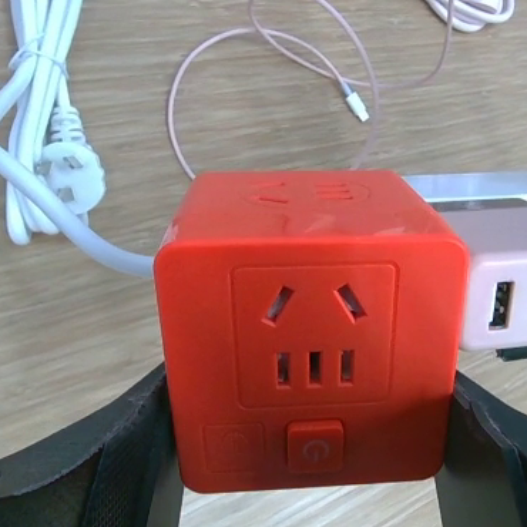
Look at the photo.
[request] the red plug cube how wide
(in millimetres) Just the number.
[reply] 57
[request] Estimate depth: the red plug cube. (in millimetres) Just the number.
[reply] 103
